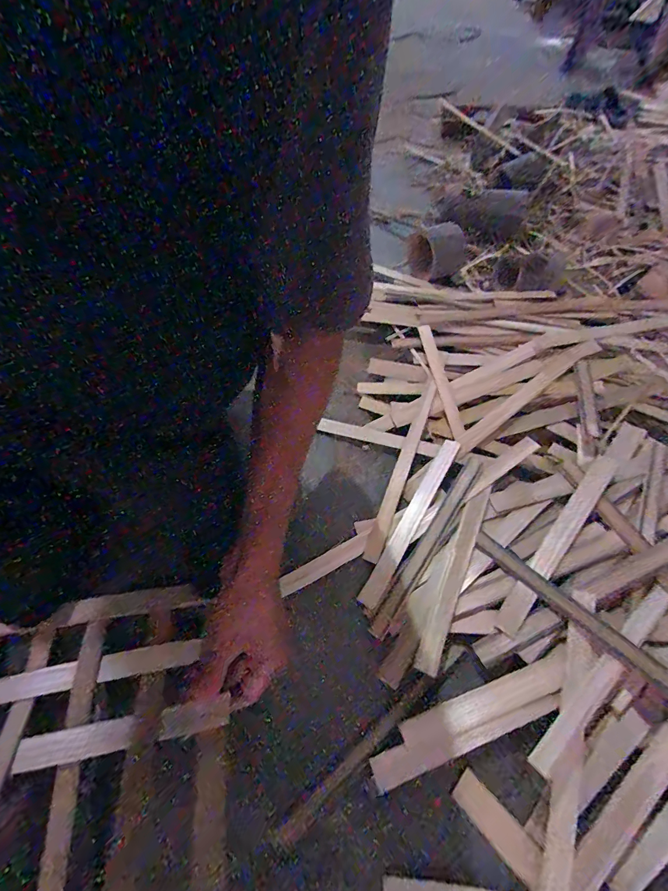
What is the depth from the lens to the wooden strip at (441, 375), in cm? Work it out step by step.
Edge pixels: (422, 325), (459, 437)
Actual size across the view ≈ 17.1 cm
Size in the image = √((459 − 422)² + (437 − 325)²) = 118 px
Focal length ≈ 390 px
Depth = focal length × actual size / size in the image = 390 × 17.1 / 118 = 56.5 cm
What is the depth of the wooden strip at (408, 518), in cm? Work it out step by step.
Edge pixels: (453, 441), (365, 608)
Actual size across the view ≈ 22.4 cm
Size in the image = √((453 − 365)² + (608 − 441)²) = 189 px
Depth = focal length × actual size / size in the image = 390 × 22.4 / 189 = 46.2 cm
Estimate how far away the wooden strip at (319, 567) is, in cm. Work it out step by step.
Edge pixels: (279, 590), (367, 540)
Actual size across the view ≈ 11.1 cm
Size in the image = √((367 − 279)² + (590 − 540)²) = 101 px
Depth = focal length × actual size / size in the image = 390 × 11.1 / 101 = 42.9 cm
